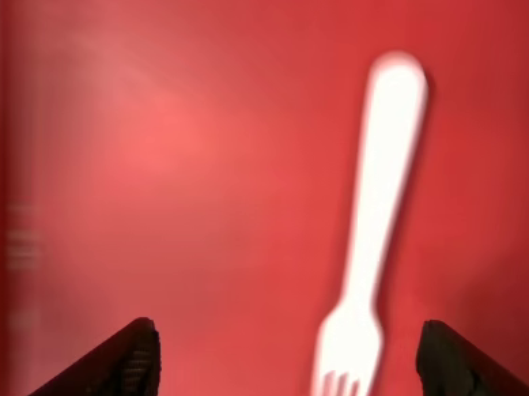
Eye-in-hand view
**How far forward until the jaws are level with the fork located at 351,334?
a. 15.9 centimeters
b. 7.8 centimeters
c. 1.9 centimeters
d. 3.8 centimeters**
b.

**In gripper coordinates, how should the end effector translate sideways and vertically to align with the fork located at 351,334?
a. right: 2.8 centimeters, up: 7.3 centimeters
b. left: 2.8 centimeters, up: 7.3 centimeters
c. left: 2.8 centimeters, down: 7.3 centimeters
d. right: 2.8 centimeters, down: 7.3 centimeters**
d.

